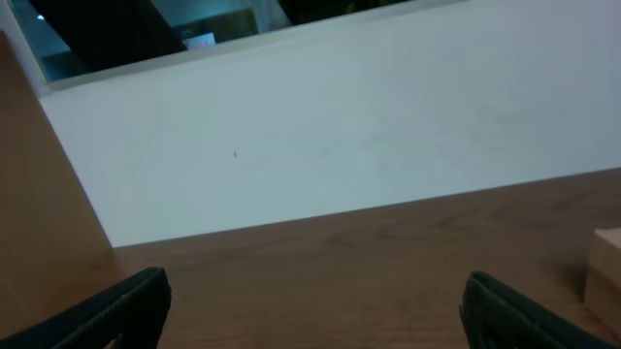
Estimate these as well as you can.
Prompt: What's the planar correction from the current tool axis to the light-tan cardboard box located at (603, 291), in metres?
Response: right 0.302, down 0.179

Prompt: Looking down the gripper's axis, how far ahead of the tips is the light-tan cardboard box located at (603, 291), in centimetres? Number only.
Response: 16.8

